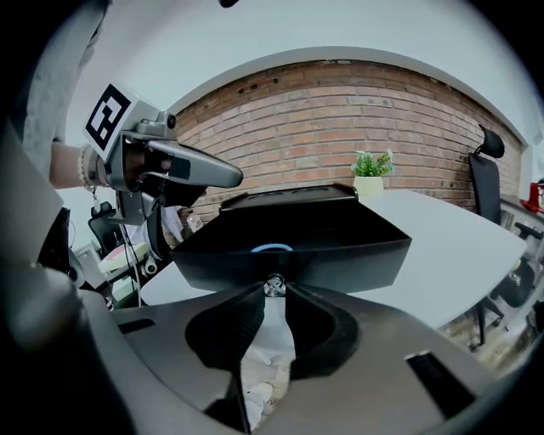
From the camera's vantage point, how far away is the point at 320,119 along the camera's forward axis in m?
0.52

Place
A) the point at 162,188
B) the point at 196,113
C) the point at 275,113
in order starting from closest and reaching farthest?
1. the point at 162,188
2. the point at 275,113
3. the point at 196,113

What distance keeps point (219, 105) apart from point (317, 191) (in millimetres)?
825

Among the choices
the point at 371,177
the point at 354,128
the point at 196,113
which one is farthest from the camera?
the point at 196,113

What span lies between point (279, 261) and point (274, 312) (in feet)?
0.22

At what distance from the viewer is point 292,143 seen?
0.59 meters

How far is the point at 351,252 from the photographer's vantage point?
0.341 ft

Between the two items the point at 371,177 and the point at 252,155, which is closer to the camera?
the point at 371,177

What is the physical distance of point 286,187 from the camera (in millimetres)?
678

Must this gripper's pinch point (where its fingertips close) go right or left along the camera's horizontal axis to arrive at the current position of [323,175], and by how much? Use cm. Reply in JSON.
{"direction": "right", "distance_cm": 25.7}

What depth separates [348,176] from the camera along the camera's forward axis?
0.58 metres

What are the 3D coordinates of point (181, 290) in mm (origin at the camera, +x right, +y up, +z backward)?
(-148, -116, -160)

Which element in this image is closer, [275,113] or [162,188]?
[162,188]

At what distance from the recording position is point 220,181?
0.414 ft

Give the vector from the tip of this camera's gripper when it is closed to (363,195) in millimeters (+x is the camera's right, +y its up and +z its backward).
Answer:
(385, 148, -369)

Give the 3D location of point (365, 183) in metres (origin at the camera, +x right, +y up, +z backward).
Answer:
(0.375, 0.144, -0.449)

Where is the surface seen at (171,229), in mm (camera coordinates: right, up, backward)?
(-745, -84, -776)

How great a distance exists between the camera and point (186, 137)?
703 mm

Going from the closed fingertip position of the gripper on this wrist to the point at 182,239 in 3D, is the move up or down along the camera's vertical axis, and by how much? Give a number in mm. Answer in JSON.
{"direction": "down", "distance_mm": 106}

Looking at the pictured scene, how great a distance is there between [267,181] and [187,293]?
63.2 cm

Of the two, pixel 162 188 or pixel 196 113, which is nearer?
pixel 162 188

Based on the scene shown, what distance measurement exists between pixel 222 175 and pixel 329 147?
62.2cm

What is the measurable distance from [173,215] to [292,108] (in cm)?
102.7

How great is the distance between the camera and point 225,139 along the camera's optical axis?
0.66 m

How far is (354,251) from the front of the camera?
0.341 ft

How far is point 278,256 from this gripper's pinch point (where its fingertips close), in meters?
0.02

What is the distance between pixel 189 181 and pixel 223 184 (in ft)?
0.11
